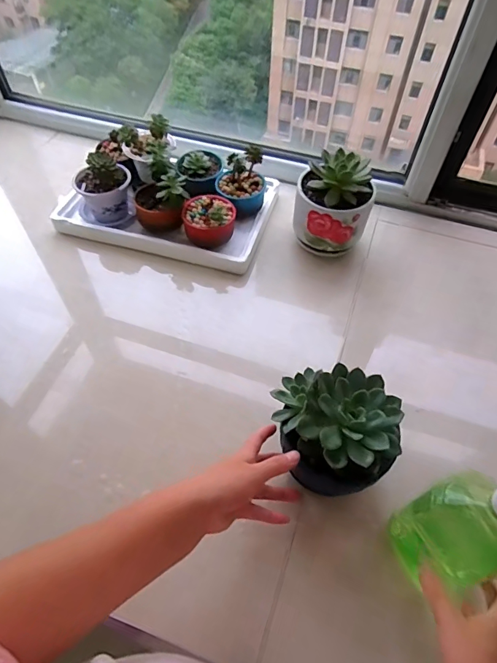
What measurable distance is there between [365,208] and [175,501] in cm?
56.2

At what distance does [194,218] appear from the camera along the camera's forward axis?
0.750 meters

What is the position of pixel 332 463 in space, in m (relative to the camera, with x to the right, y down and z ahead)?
(0.088, 0.139, 0.443)

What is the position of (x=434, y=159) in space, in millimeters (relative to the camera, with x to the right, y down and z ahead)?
(353, -327, 801)

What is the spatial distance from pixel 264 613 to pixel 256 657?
41mm

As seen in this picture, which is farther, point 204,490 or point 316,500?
point 316,500

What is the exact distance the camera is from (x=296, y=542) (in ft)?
1.731

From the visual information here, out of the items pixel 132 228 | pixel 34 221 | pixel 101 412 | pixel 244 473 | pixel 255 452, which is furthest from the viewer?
pixel 34 221

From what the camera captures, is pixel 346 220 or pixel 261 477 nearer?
pixel 261 477

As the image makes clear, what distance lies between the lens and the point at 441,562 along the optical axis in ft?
1.417

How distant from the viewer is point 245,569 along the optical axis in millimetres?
510

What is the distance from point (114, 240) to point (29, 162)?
561mm

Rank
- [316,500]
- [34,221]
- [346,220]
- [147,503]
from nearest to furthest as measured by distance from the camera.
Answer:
[147,503] → [316,500] → [346,220] → [34,221]

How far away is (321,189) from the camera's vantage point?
2.354 feet

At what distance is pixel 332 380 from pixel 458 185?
0.616 m

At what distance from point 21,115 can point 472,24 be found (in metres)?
1.029

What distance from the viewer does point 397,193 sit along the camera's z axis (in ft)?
2.894

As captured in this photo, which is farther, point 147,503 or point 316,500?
point 316,500

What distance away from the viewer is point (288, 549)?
51.3 cm

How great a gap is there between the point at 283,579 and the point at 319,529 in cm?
7.4

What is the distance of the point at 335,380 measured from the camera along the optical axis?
1.606 ft

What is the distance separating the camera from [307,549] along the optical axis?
1.726ft

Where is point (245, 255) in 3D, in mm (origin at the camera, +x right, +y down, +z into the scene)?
(-6, -140, 773)
